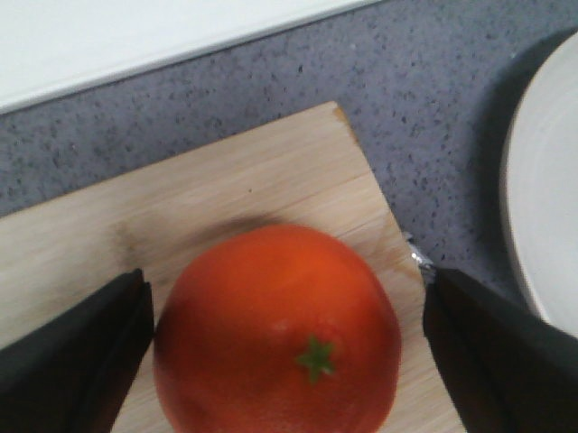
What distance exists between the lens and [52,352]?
0.229ft

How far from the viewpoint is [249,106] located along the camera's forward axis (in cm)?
19.2

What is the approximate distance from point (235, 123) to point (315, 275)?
101 mm

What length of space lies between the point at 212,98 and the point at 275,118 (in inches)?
1.11

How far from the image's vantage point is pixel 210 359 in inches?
3.89

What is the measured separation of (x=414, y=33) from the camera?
8.50 inches

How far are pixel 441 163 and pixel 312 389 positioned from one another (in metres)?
0.139

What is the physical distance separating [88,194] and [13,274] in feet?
0.116

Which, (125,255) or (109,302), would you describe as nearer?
(109,302)

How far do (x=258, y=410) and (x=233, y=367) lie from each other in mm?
10

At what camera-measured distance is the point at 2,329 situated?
5.76 inches

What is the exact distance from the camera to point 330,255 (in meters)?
0.115

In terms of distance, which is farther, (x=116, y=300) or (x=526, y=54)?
(x=526, y=54)

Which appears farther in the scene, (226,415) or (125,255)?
(125,255)

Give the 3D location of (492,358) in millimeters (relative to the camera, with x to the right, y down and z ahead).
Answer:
(37, 30, 81)

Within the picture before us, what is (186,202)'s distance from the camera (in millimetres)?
165

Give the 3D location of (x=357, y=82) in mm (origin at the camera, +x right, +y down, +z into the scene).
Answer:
(31, -53, 205)

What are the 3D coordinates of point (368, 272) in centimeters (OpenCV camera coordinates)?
(2.1, 2.1, 12.0)

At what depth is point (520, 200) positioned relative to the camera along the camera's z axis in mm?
201

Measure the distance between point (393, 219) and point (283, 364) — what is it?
0.097 metres

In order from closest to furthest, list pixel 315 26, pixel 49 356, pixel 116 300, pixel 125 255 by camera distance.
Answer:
pixel 49 356 < pixel 116 300 < pixel 125 255 < pixel 315 26

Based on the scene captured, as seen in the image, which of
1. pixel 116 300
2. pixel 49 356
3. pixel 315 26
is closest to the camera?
pixel 49 356

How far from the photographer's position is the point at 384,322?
0.110 metres
